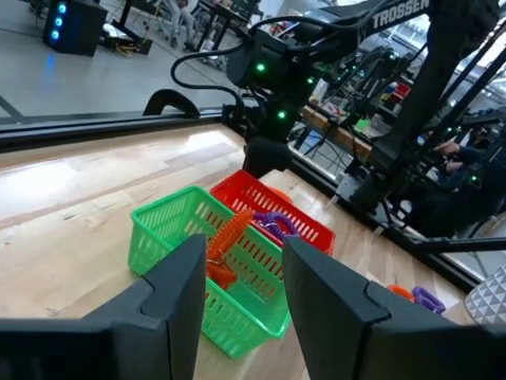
[INFO] gripper centering move for the orange spring keychain at (x=219, y=271): 1.2 cm left and 12.3 cm down
[INFO] EE vertical move in image to aim at the green basket at (x=246, y=315): down
[INFO] end effector lateral offset to the purple spring keychain at (x=270, y=218): 4.9 cm right
[INFO] the green basket at (x=246, y=315) depth along approach from the fingertips: 10.7 cm
[INFO] the red basket at (x=240, y=192) distance (gripper tips): 35.5 cm
